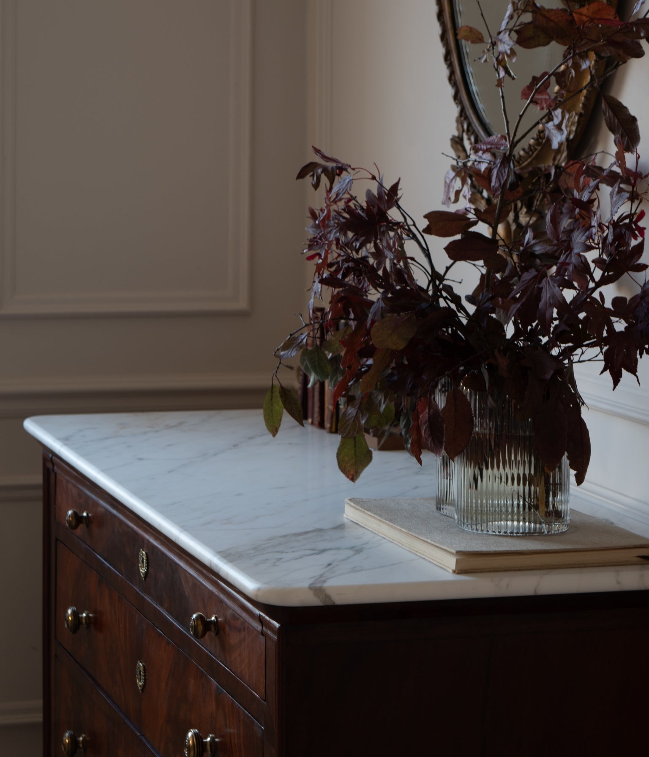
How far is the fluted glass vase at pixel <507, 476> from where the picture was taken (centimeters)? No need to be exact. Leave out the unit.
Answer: 179
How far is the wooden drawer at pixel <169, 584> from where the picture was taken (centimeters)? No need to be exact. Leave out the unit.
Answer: 203
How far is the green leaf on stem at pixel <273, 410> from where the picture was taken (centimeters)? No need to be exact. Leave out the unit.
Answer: 190
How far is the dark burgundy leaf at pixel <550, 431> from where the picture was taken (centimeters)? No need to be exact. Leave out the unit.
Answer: 168
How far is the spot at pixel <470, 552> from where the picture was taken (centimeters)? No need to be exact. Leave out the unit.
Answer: 170
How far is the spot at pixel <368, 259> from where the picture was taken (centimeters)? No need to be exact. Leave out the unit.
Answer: 185
